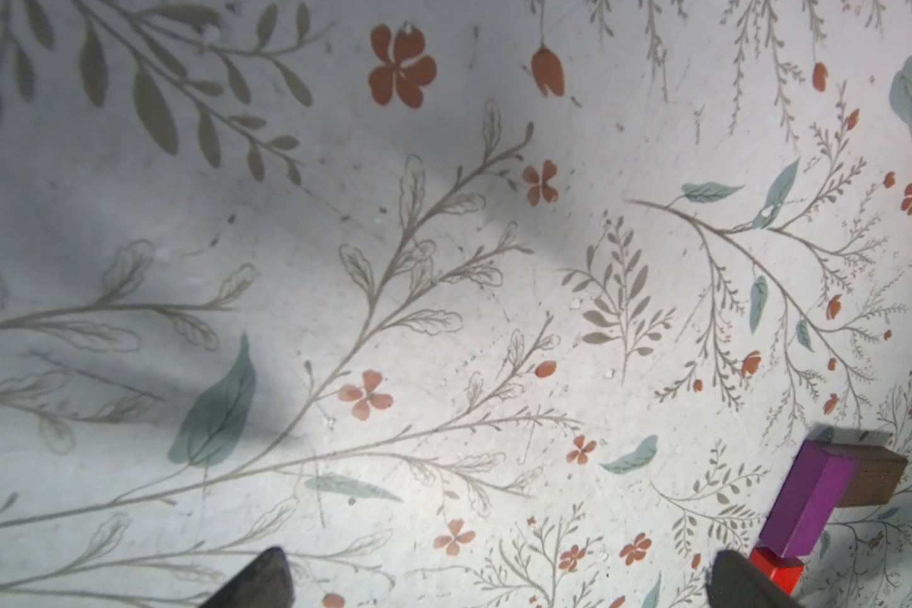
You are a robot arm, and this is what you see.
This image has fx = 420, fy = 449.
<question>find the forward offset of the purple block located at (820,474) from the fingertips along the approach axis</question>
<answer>About 9.8 centimeters</answer>
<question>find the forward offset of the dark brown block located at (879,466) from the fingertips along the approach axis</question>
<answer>About 11.6 centimeters</answer>
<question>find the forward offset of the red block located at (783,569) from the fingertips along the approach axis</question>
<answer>About 8.7 centimeters</answer>
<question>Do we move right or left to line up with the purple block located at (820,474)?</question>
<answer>Right</answer>
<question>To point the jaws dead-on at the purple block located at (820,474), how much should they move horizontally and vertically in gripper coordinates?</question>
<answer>16.1 centimeters right, then 6.9 centimeters down</answer>
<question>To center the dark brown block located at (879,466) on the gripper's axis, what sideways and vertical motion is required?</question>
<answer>21.0 centimeters right, then 8.1 centimeters down</answer>
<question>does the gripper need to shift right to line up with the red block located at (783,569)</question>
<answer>Yep</answer>
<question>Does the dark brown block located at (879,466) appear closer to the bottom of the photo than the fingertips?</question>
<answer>Nope</answer>
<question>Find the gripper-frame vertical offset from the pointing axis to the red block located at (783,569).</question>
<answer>12.1 centimeters down</answer>
